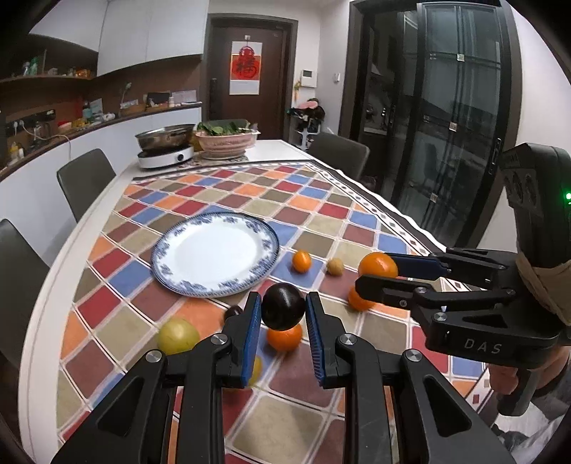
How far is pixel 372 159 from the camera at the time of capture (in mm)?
2097

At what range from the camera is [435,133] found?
102.5cm

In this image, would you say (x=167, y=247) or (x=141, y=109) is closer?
(x=167, y=247)

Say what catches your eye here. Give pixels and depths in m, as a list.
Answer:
- chequered worktop (321, 213): 0.490 m
- blue-rimmed plate (271, 243): 0.366 m
- dark plum (283, 311): 0.113 m

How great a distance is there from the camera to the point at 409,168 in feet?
4.34

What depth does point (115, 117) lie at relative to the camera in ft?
4.47

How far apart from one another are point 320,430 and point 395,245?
0.37 meters

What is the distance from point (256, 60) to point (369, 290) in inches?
102.87

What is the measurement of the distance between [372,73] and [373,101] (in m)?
0.38

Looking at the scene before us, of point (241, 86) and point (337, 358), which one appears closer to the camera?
point (337, 358)

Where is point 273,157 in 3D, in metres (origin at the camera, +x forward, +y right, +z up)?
(0.861, -0.041, 0.350)

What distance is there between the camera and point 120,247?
1.128 ft

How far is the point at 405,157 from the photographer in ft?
4.32

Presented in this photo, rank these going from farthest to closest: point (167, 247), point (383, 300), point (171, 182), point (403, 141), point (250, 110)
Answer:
point (250, 110) > point (403, 141) > point (171, 182) > point (167, 247) > point (383, 300)

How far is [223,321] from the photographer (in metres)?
0.25

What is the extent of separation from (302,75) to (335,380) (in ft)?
8.53

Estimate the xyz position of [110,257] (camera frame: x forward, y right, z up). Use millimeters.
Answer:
(320, -325, -27)

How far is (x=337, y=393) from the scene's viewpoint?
0.18 meters
